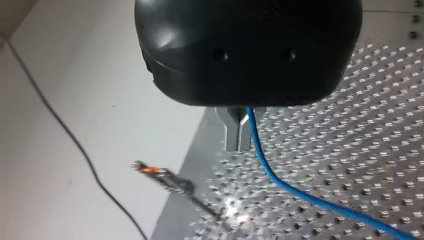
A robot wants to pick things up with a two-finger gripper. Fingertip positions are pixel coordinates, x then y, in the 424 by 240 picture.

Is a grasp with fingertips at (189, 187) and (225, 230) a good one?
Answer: Yes

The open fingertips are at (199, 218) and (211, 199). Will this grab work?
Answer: Yes

